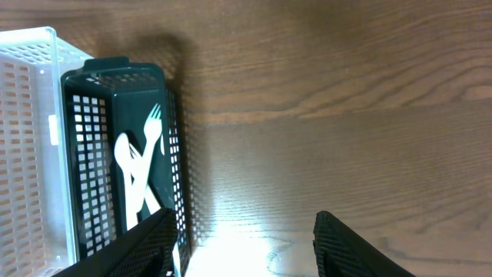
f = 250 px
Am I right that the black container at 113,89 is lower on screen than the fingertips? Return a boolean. false
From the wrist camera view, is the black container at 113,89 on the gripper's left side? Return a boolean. true
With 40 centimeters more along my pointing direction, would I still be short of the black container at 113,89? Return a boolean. false
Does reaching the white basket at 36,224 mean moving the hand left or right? left
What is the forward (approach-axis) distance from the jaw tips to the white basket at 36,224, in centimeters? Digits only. 20.5
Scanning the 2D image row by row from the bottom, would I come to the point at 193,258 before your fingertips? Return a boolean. true
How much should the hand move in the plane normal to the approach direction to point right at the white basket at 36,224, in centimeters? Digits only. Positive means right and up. -30.8, -19.7
